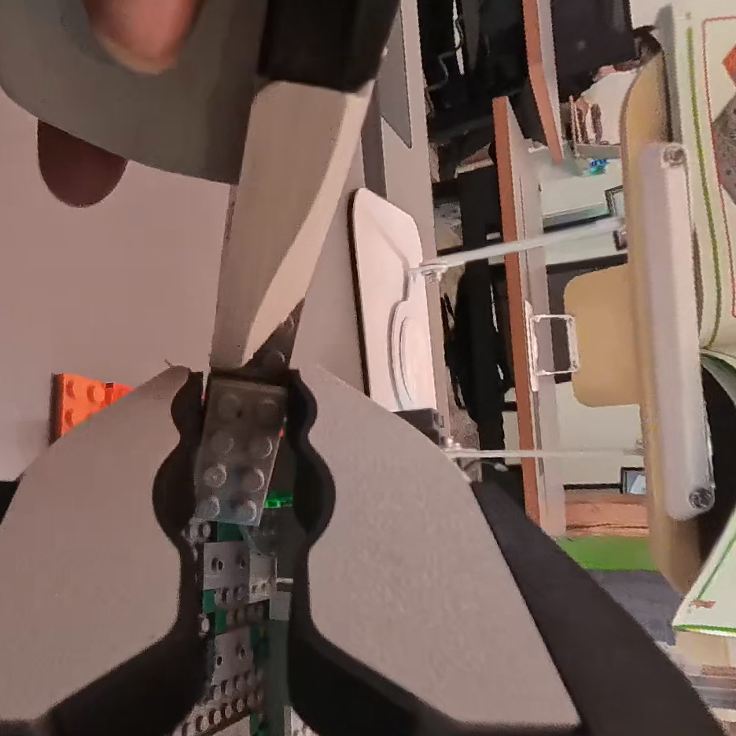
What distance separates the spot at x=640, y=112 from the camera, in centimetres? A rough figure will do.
42 centimetres
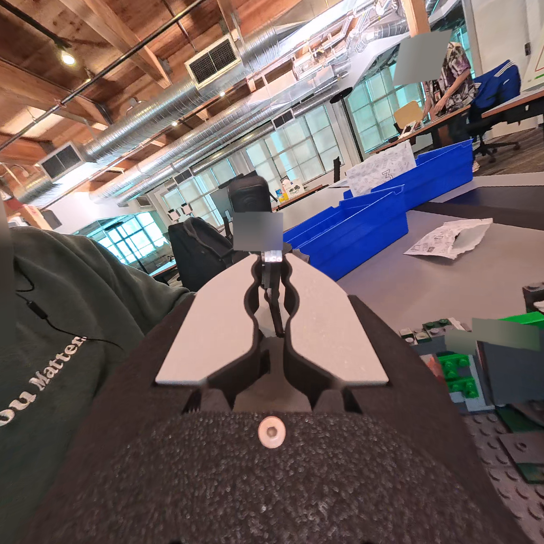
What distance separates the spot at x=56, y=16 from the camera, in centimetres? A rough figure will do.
226 centimetres
